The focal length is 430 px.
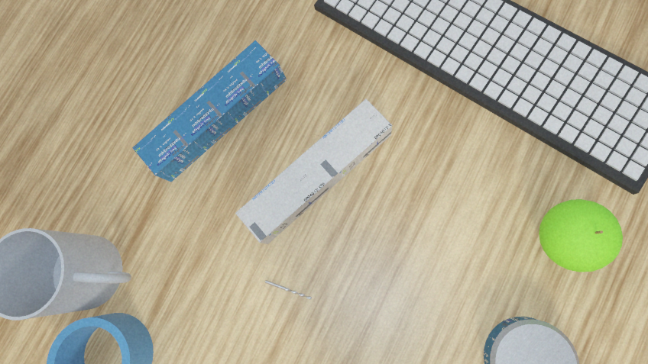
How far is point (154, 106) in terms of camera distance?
0.554 meters

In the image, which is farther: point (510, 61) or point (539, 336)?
point (510, 61)

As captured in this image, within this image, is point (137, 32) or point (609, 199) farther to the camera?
point (137, 32)

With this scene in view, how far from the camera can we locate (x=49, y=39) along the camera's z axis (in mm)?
593

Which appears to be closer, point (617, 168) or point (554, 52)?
point (617, 168)

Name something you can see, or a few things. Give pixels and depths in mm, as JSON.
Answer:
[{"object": "box", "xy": [210, 112], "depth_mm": 497}, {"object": "mug", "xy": [38, 273], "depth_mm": 499}, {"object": "keyboard", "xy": [523, 74], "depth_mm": 488}]

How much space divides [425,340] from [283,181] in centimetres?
23.4

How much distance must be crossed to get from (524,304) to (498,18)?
1.089ft

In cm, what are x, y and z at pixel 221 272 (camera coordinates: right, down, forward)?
(-12.1, 10.7, 50.2)

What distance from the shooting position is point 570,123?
472 millimetres

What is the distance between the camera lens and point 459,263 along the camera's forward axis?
472mm

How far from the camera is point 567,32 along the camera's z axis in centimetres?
49.5

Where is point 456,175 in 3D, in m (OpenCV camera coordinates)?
(0.154, -0.007, 0.492)

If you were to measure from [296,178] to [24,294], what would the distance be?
1.061ft

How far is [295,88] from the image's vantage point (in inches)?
21.12

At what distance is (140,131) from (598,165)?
545 mm

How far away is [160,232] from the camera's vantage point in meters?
0.520

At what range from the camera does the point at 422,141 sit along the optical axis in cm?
50.4
